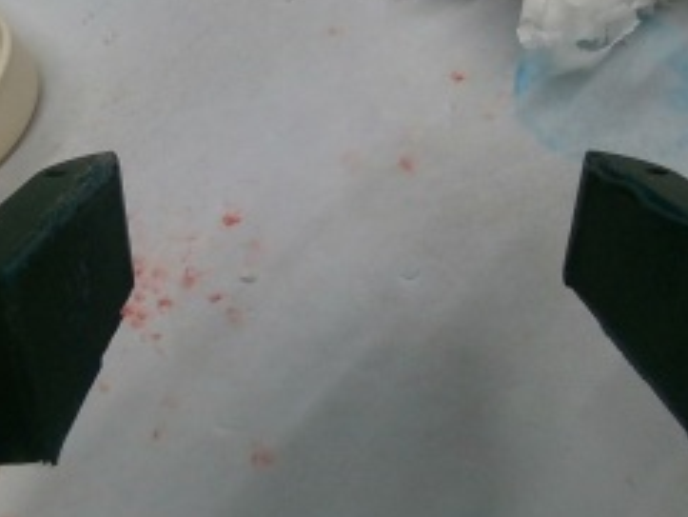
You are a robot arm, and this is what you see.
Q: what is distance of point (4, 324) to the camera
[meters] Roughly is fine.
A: 0.07 meters.
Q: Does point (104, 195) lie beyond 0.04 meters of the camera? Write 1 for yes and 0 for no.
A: 1
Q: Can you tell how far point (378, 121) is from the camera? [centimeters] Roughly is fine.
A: 16 centimeters.
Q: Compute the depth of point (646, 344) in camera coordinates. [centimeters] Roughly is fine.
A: 9 centimeters.
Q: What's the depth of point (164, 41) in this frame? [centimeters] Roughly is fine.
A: 19 centimeters.
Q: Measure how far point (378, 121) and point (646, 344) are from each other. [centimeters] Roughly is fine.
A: 9 centimeters.
